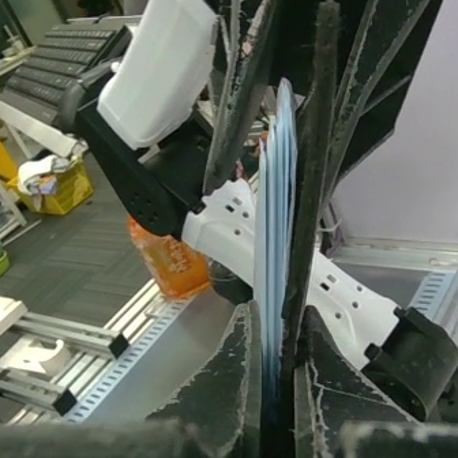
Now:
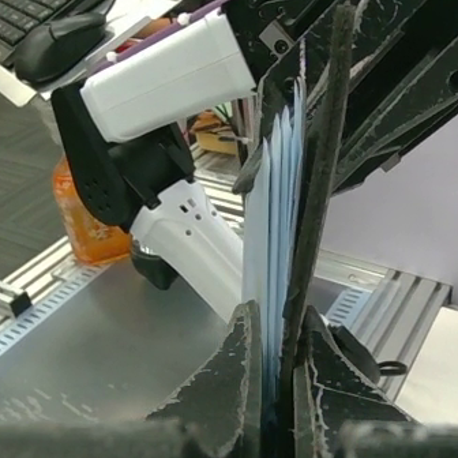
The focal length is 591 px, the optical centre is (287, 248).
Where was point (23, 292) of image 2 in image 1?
[120, 334]
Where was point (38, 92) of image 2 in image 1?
[79, 140]
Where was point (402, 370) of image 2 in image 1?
out of view
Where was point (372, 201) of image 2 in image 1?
[436, 178]
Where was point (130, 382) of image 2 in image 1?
hidden
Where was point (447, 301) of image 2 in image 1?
out of view
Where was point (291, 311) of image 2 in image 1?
on the gripper
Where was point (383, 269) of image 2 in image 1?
out of view
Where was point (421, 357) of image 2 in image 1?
out of view
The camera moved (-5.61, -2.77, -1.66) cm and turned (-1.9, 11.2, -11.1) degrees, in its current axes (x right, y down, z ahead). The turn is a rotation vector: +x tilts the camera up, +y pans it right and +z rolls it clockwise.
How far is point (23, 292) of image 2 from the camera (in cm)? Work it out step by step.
In image 1: (120, 334)
Lens distortion: small
Without the rotation = (120, 334) rotated by (1.9, -11.2, 11.1) degrees = (-25, 272)
Parallax in x = -25 - 23 = -48 px
Pixels from centre = -25 - 287 = -312 px
Depth = (focal length * move right - pixels from centre * move ahead) / parallax = (591 * (-5.61) - (-312) * (-1.66)) / (-48) = (-3315.51 - 517.92) / (-48) = -3833.43 / (-48) = 79.9 cm
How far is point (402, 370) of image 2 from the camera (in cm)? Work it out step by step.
In image 1: out of view, so can't triangulate
Estimated depth: about 66.3 cm
